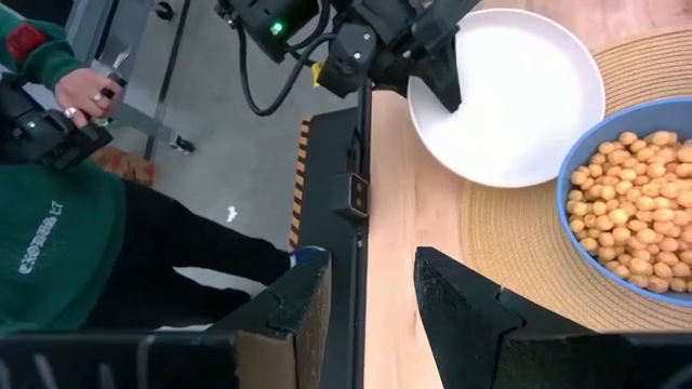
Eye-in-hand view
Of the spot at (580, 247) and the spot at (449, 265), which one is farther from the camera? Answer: The spot at (580, 247)
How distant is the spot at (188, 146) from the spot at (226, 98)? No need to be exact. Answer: 0.34 metres
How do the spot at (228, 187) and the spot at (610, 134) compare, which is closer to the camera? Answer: The spot at (610, 134)
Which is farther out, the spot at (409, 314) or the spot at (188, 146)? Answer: The spot at (188, 146)
